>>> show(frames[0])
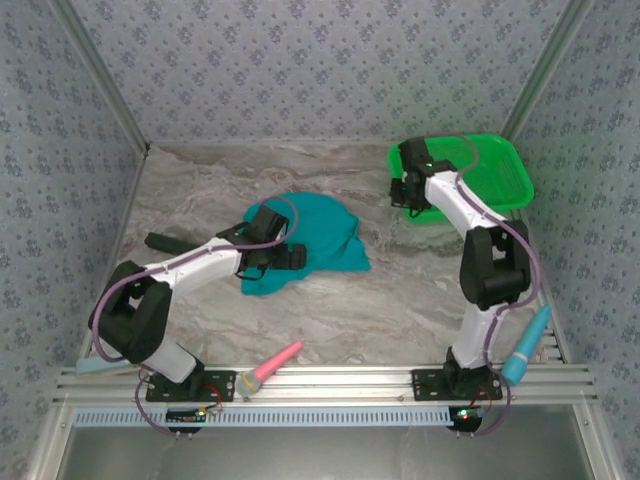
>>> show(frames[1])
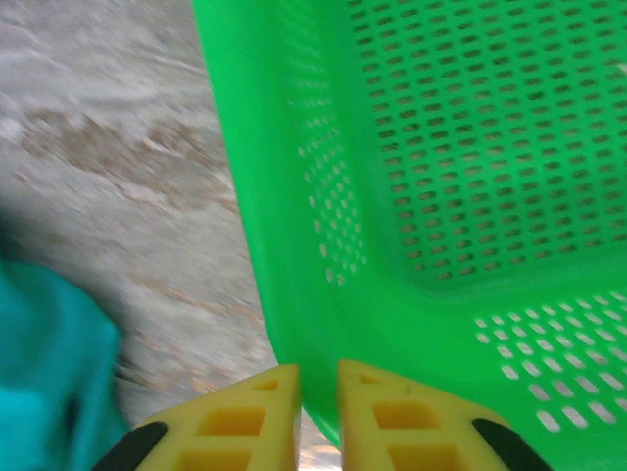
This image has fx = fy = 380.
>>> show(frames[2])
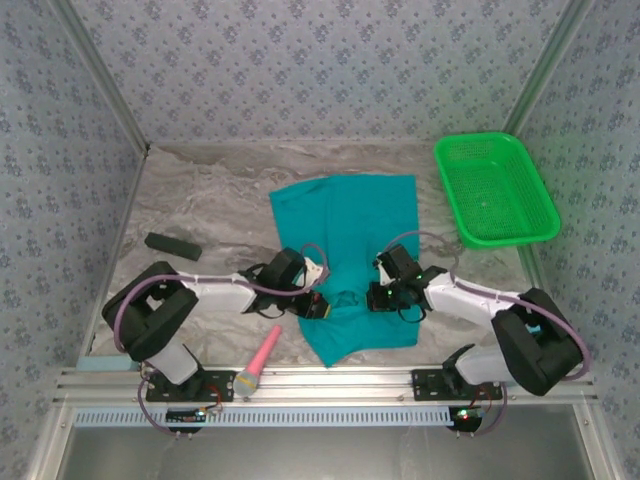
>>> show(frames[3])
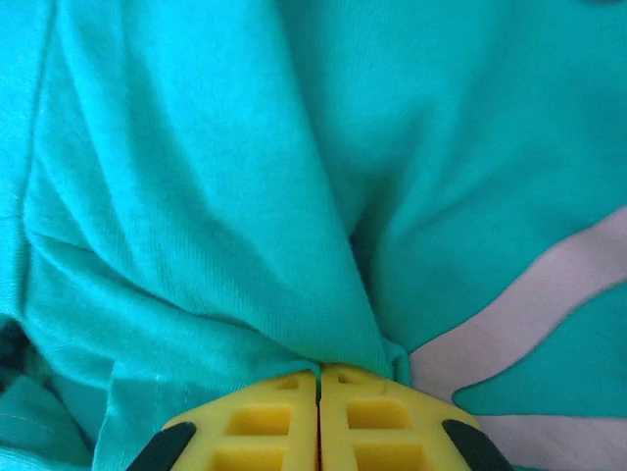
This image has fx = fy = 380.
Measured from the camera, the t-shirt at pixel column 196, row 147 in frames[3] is 3.3 in away.
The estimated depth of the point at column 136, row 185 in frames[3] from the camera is 3.3 in.
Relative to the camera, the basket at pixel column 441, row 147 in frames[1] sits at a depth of 6.9 in.
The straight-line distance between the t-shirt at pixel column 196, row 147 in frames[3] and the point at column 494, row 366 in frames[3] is 3.2 in.
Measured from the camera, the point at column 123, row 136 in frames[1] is 7.9 in away.
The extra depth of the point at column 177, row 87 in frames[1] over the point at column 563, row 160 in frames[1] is 1.0 in.
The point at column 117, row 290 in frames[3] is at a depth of 3.7 in.
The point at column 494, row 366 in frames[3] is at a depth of 3.3 in.
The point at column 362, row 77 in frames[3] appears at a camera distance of 3.2 in.
